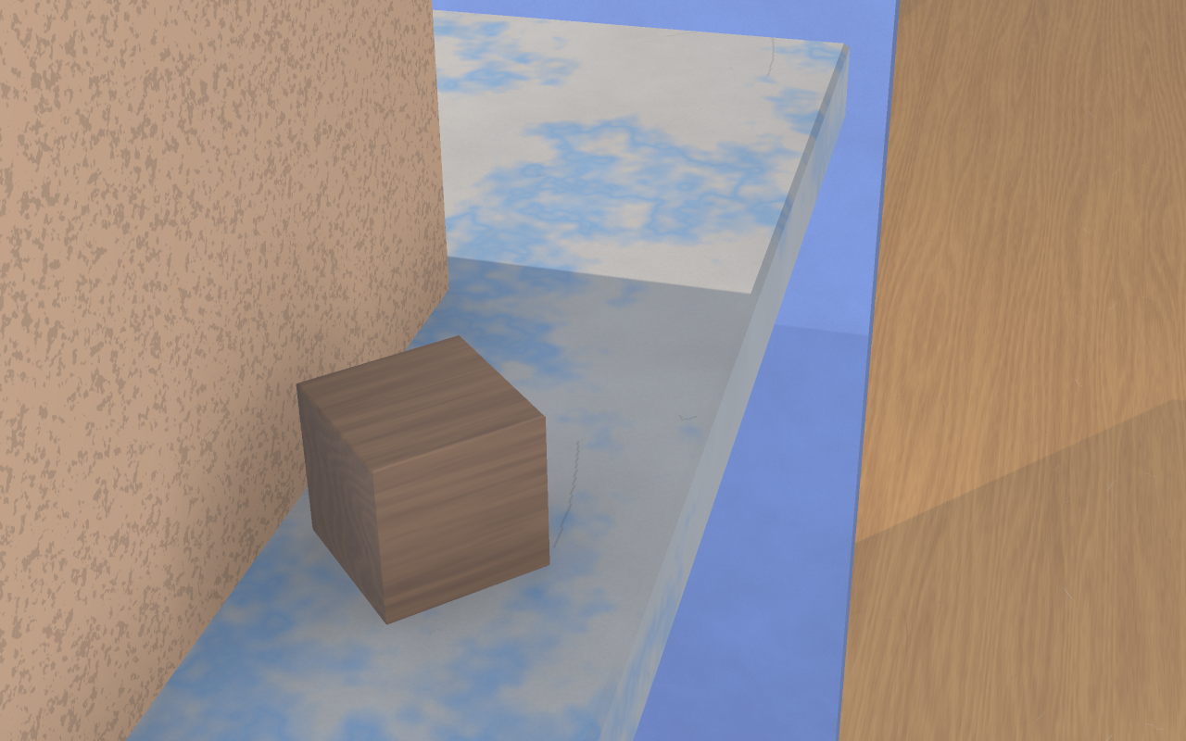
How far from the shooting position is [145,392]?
0.320 m

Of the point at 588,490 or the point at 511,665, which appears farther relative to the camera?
the point at 588,490

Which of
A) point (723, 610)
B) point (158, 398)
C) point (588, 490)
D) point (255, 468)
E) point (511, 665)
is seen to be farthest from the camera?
point (723, 610)

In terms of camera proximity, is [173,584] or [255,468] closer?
[173,584]

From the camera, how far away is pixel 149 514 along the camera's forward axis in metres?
0.328

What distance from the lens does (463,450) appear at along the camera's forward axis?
13.70 inches

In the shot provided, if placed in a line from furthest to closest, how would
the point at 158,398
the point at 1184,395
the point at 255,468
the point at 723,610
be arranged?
the point at 1184,395, the point at 723,610, the point at 255,468, the point at 158,398

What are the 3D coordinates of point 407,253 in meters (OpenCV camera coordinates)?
(-0.046, -0.029, 0.443)

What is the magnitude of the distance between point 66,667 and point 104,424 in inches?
1.66

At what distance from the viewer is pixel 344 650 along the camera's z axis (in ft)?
1.155

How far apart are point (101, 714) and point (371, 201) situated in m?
0.143

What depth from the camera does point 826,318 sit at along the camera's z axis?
75.7 centimetres

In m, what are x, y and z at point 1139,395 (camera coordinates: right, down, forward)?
(0.544, 0.025, 1.772)

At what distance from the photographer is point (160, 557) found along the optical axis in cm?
33.5

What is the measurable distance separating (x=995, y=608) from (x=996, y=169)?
0.877 meters

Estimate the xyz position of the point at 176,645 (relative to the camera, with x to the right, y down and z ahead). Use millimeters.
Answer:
(-81, 53, 347)

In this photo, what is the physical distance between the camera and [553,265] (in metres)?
0.489

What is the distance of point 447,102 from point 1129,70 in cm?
209.6

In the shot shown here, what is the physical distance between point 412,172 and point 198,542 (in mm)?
126

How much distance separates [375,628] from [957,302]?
1645 mm

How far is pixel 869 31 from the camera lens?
27.07 inches

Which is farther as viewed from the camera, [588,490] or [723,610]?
[723,610]

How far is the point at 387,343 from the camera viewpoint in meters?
0.438
